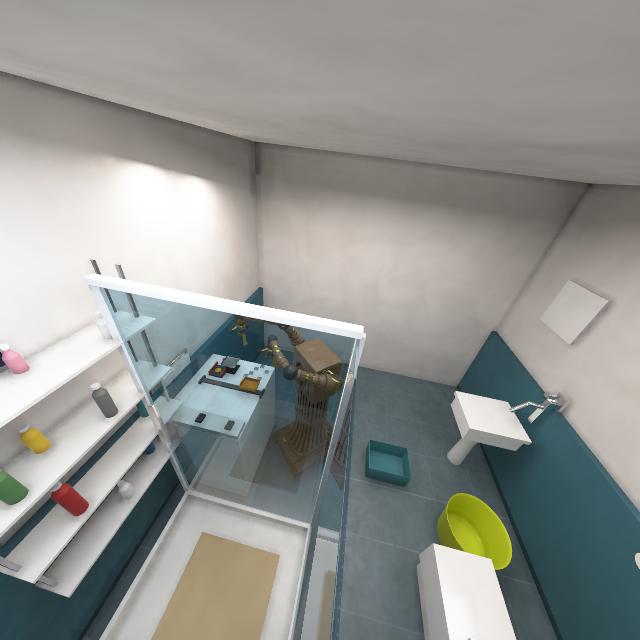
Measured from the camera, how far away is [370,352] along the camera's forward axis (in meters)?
3.33

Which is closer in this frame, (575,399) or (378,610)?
(378,610)

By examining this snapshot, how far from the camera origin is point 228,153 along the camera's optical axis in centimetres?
190.1

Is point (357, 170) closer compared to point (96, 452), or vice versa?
point (96, 452)

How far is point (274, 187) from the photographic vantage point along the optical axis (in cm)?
244.3

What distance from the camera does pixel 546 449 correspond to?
1.86 meters

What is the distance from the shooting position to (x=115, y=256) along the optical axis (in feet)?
3.83

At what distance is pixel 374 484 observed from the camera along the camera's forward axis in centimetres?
218.8

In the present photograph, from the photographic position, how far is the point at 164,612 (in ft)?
4.64

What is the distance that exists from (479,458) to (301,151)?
3.63 metres

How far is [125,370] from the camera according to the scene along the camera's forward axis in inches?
52.91

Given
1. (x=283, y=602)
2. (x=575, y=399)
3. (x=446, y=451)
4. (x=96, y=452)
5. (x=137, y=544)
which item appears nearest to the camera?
(x=96, y=452)

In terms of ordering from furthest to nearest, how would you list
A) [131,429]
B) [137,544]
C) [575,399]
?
[575,399] > [137,544] > [131,429]

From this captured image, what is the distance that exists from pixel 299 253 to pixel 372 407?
6.822 feet

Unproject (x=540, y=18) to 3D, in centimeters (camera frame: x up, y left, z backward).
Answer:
(28.0, -20.5, -21.8)

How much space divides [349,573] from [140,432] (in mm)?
1749

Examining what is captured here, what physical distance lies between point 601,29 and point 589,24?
0.055 ft

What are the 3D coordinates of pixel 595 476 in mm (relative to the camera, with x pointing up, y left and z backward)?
(-1008, -1774, -1507)

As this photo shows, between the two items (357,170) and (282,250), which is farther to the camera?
(282,250)

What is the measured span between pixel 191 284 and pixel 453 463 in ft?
9.88

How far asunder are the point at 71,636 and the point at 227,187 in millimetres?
2988

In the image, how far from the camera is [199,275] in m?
1.84

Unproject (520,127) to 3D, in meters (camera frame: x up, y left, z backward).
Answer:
(0.481, -0.501, -0.585)
